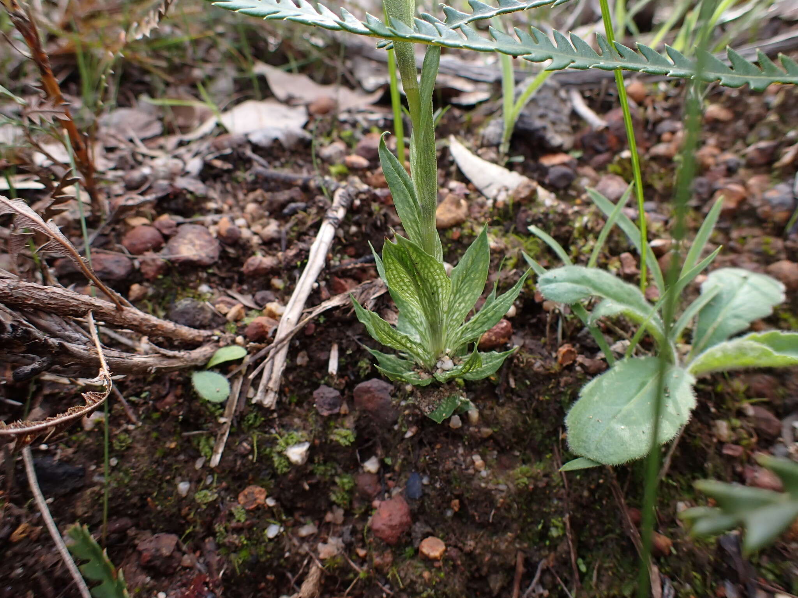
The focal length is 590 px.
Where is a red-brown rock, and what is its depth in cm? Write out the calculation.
Location: (392, 520)
Opposite edges: (383, 540), (401, 496)
Apparent size = sqrt((401 - 383)^2 + (540 - 496)^2) = 48 px
True size: about 1.3 cm
Distance = focal length * true size / apparent size = 590 * 1.3 / 48 = 16.0 cm
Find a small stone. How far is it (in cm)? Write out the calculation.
Location: (192, 246)
Opposite edges: (165, 246), (219, 246)
Apparent size = 219 - 165 = 54 px
True size: about 1.8 cm
Distance = focal length * true size / apparent size = 590 * 1.8 / 54 = 19.7 cm
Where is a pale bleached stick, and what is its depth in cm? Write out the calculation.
Location: (302, 296)
Opposite edges: (260, 403), (343, 187)
Apparent size = sqrt((343 - 260)^2 + (403 - 187)^2) = 231 px
True size: about 7.5 cm
Distance = focal length * true size / apparent size = 590 * 7.5 / 231 = 19.2 cm
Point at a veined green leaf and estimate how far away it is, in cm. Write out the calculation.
Location: (627, 411)
Opposite edges: (568, 443), (691, 376)
Apparent size = sqrt((691 - 568)^2 + (443 - 376)^2) = 140 px
True size: about 3.8 cm
Distance = focal length * true size / apparent size = 590 * 3.8 / 140 = 16.0 cm
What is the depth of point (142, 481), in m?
0.165
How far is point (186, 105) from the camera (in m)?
0.277
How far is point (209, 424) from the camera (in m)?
0.175
